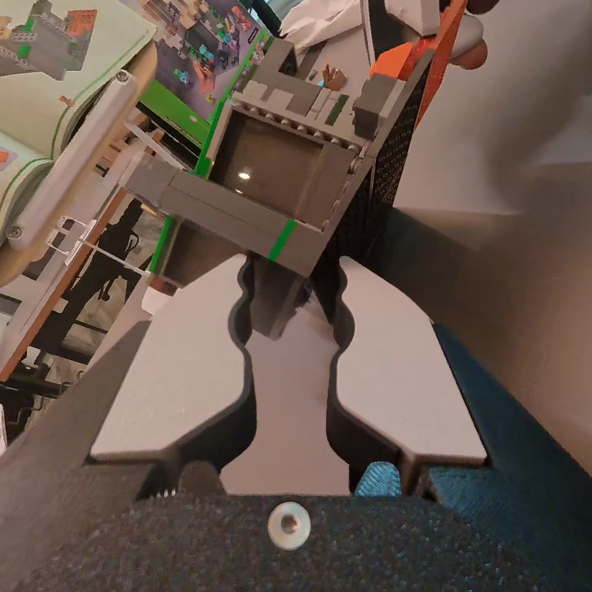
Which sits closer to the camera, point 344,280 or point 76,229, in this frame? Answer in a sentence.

Point 344,280 is nearer the lens.

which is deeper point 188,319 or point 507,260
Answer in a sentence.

Point 507,260 lies farther out.

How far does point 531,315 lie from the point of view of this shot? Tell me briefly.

Estimated at 15.8 centimeters.

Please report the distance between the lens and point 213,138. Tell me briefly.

About 14.6 centimeters.

